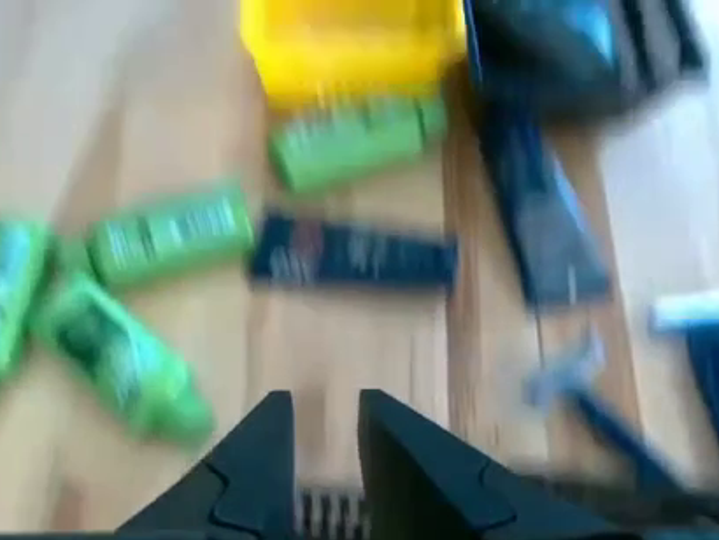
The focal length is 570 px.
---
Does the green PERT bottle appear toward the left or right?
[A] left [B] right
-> [A]
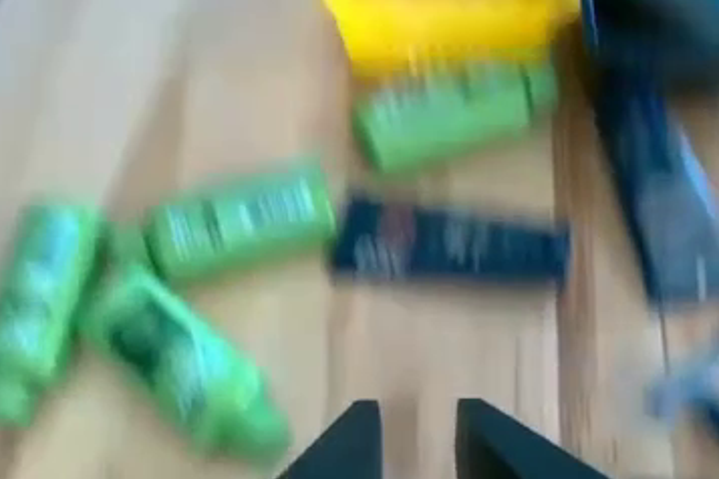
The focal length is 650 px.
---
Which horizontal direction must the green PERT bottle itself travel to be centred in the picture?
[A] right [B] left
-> [A]
